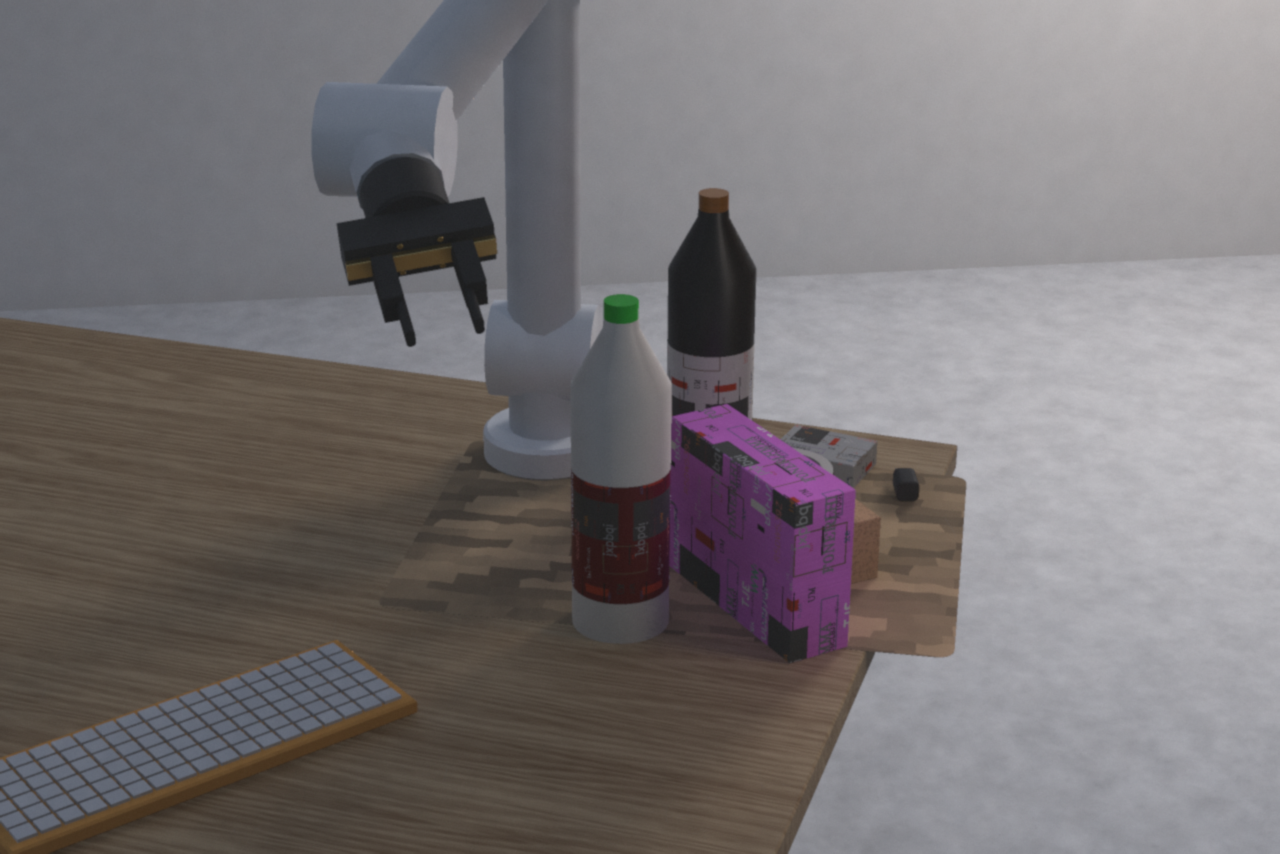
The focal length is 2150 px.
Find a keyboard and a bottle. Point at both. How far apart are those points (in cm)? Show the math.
Keyboard: at (189, 746), depth ≈ 173.0 cm
Bottle: at (711, 313), depth ≈ 210.3 cm
Difference in the image plane ≈ 56.9 cm
Depth difference = 210.3 − 173.0 = 37.3 cm
Distance = √(difference in the image plane² + depth difference²) = √(56.9² + 37.3²) = 68.0 cm
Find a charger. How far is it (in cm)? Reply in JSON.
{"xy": [906, 484], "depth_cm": 217.1}
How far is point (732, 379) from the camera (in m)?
2.137
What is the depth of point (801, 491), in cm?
184.4
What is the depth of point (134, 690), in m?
1.839
